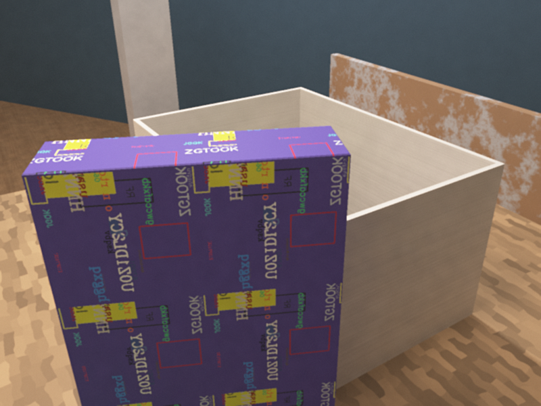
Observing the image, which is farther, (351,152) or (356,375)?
(351,152)

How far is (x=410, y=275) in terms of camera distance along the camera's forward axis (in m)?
0.578

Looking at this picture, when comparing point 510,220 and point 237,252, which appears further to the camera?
point 510,220

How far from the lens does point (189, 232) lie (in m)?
0.344

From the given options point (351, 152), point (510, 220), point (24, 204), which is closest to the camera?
point (351, 152)

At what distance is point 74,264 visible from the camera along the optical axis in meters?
0.344

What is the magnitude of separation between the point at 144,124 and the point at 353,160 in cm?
32.2

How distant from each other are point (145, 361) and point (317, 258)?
153 millimetres

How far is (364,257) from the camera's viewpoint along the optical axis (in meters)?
0.520

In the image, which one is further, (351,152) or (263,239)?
(351,152)

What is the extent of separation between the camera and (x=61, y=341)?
0.660m

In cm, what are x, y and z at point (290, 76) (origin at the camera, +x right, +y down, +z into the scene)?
(10.0, -63.4, 258.7)

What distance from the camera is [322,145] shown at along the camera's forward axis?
347 millimetres

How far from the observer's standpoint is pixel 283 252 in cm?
36.1

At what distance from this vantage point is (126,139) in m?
0.362

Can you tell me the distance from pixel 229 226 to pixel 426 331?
401mm

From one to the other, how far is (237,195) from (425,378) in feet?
1.277

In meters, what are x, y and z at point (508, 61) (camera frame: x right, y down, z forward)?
(0.972, -0.578, 2.111)

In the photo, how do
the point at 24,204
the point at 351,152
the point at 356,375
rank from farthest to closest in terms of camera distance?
1. the point at 24,204
2. the point at 351,152
3. the point at 356,375

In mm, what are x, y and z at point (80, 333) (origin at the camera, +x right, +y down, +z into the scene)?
(-137, 93, 371)

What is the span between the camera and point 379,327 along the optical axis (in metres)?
0.585

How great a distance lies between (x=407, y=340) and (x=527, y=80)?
1.846 metres

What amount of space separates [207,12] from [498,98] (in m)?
1.463
